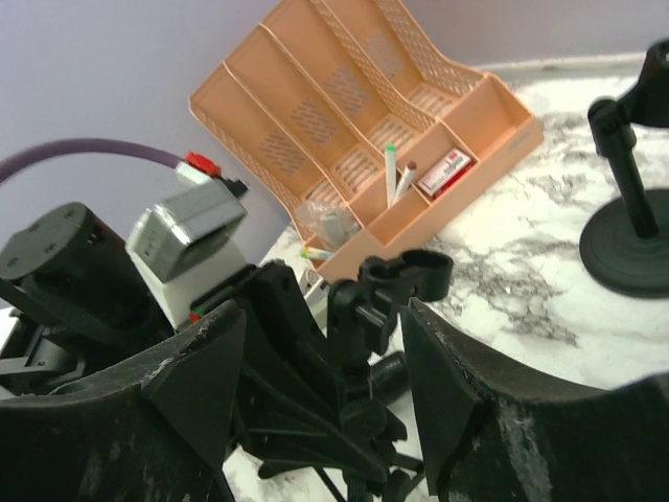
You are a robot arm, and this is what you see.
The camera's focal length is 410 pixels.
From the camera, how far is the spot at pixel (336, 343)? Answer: 19.7 centimeters
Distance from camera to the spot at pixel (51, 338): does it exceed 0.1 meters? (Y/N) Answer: Y
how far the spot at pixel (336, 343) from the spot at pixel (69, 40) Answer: 65.1 centimeters
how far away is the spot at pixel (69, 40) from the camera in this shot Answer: 58.5 centimeters
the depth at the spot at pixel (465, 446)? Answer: 7.3 centimeters
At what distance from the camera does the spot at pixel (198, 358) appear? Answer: 9.9 centimeters
